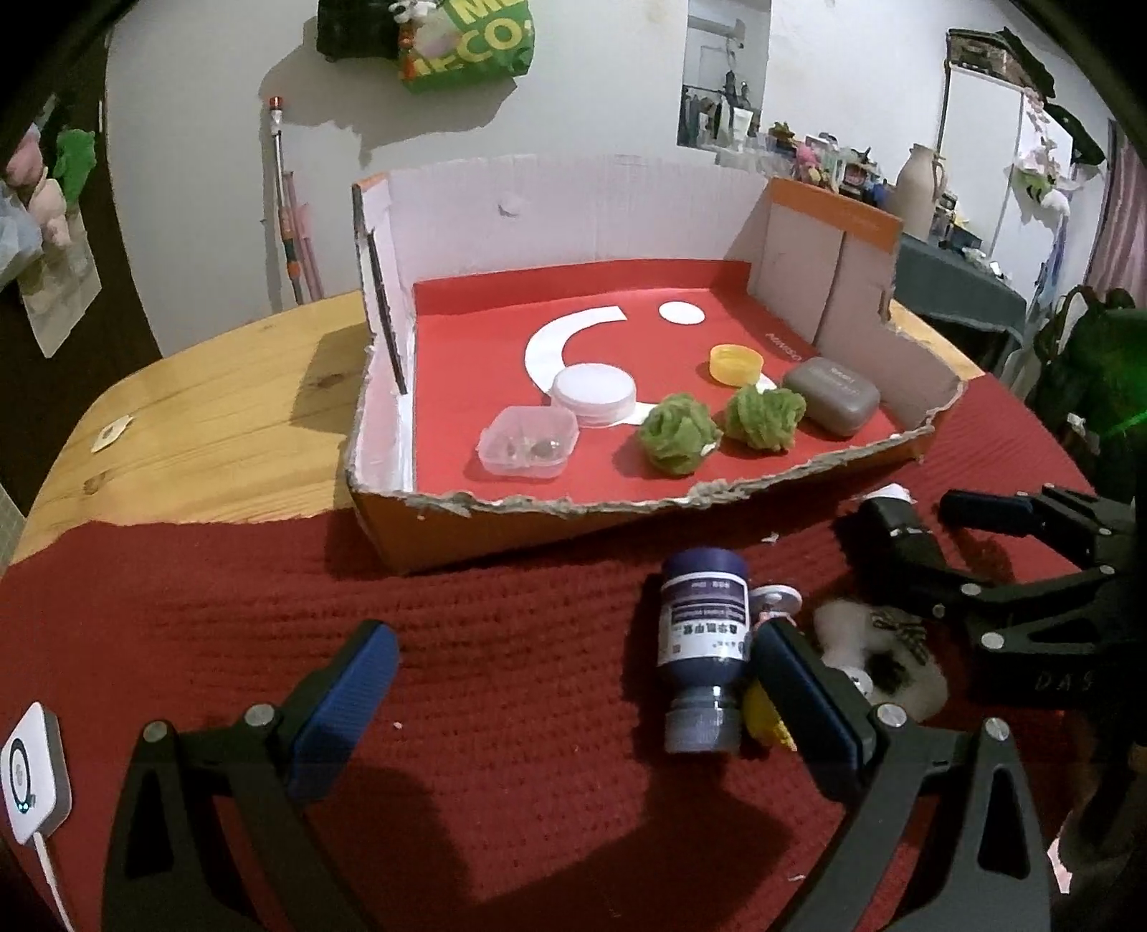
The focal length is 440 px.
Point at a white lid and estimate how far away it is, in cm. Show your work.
Location: (599, 393)
Edge pixels: (550, 394), (636, 394)
Size in pixels = 636 - 550 = 86 px
True size: about 4.0 cm
Depth = focal length * true size / size in pixels = 440 * 4.0 / 86 = 20.5 cm
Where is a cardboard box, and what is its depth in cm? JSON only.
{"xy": [818, 254], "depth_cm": 24.3}
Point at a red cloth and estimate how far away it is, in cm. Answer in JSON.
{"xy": [523, 797], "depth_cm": 10.3}
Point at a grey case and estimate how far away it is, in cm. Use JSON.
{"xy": [842, 399], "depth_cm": 18.7}
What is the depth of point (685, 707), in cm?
10.4
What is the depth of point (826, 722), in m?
0.067
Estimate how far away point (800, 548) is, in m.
0.159
